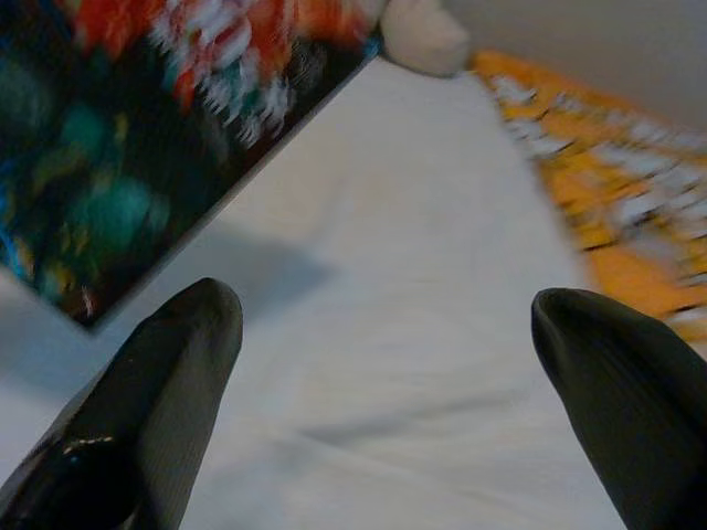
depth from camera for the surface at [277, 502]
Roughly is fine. That's 8 inches.
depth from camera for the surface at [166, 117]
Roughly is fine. That's 8 inches.
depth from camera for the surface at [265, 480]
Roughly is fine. That's 9 inches.
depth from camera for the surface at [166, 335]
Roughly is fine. That's 3 inches.
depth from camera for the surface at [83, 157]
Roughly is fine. That's 8 inches.
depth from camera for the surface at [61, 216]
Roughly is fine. That's 8 inches.
